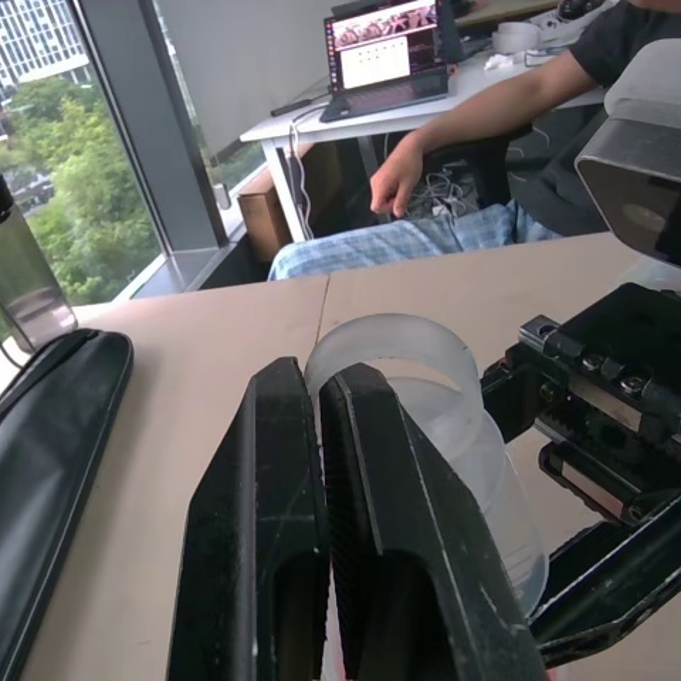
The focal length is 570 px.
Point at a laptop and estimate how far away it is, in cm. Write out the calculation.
Pixel: (385, 50)
Edge pixels: (329, 66), (441, 49)
Size in pixels = √((441 − 329)² + (66 − 49)²) = 113 px
Actual size ≈ 23.9 cm
Distance from the camera = focal length × actual size ÷ size in pixels = 570 × 23.9 ÷ 113 = 120.6 cm
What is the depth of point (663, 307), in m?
0.14
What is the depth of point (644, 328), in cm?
13.8
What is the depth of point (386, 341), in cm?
10.0
